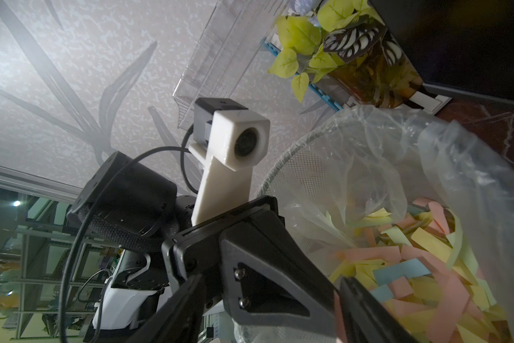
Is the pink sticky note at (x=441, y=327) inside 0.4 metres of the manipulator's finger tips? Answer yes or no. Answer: yes
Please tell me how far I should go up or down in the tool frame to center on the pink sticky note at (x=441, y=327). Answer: 0.155 metres down
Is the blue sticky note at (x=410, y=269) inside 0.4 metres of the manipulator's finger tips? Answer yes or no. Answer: yes
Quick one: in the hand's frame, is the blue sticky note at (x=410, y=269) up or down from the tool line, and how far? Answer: 0.134 metres down
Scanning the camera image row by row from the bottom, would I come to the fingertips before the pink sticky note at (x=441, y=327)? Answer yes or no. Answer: no
